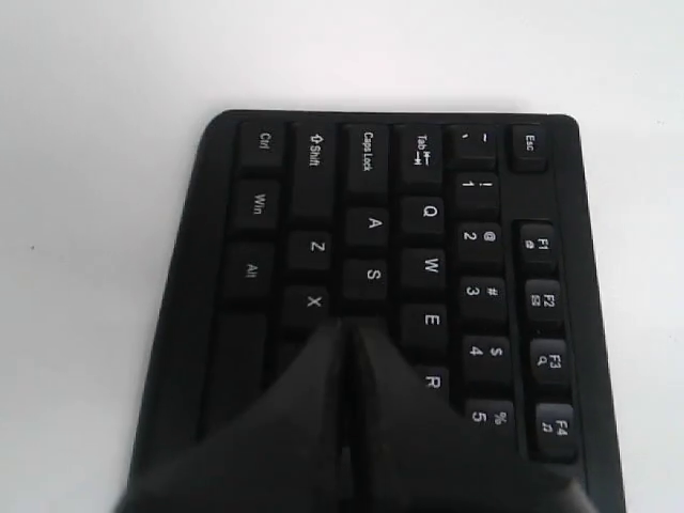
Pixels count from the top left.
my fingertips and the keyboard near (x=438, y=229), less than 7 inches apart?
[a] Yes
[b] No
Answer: a
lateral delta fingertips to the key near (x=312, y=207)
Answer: 0.4 inches to the left
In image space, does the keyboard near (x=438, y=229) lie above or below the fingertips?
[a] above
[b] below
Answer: a
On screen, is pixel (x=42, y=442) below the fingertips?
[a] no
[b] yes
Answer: b
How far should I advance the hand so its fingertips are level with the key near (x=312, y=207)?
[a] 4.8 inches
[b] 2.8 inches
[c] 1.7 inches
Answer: b
